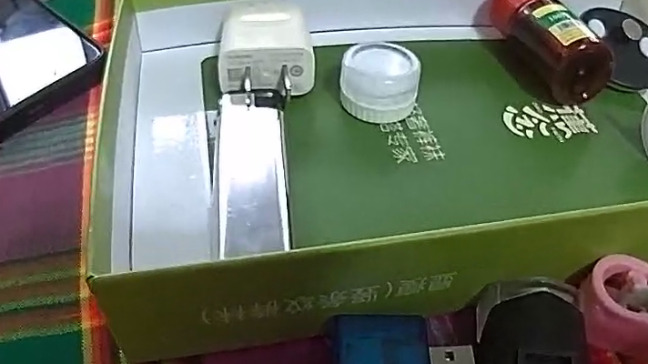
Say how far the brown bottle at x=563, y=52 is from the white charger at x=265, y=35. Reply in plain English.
Close to 109 mm.
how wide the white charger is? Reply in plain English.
The white charger: about 31 mm.
